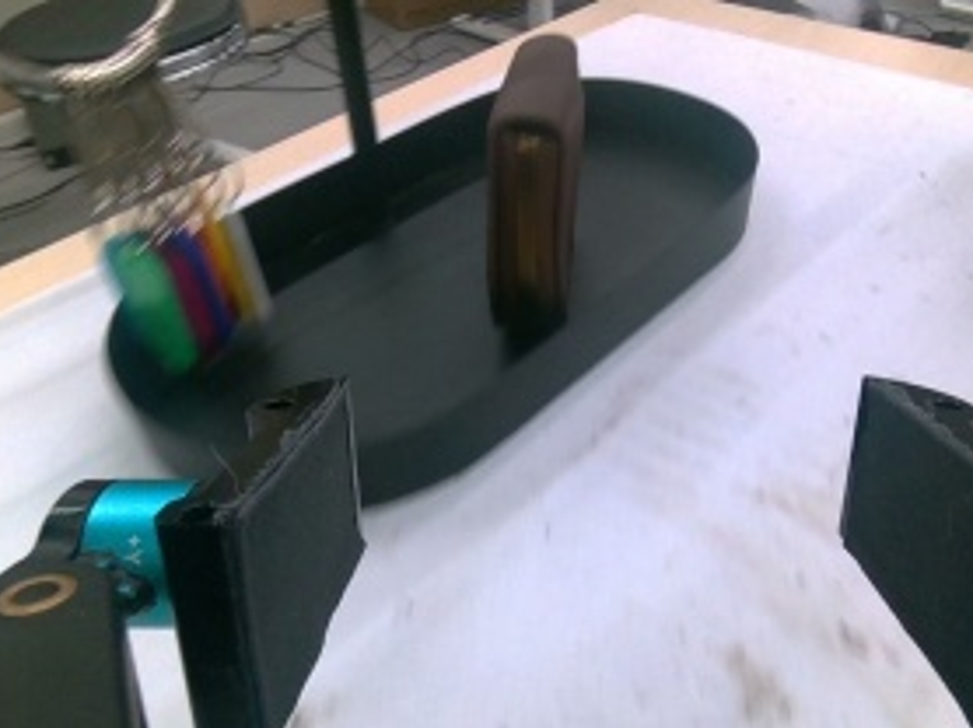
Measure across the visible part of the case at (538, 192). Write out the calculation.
Physical span ≈ 3.0 cm
Opposite edges: (488, 192), (575, 192)
Span in the image = 575 − 488 = 87 px
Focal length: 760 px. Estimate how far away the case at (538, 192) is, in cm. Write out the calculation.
Distance = focal length × physical span / span in the image = 760 × 3.0 / 87 = 26.2 cm
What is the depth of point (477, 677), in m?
0.198
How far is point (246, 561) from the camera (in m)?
0.072
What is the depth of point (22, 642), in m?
0.061
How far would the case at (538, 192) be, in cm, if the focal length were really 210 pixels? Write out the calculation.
Distance = focal length × physical span / span in the image = 210 × 3.0 / 87 = 7.2 cm
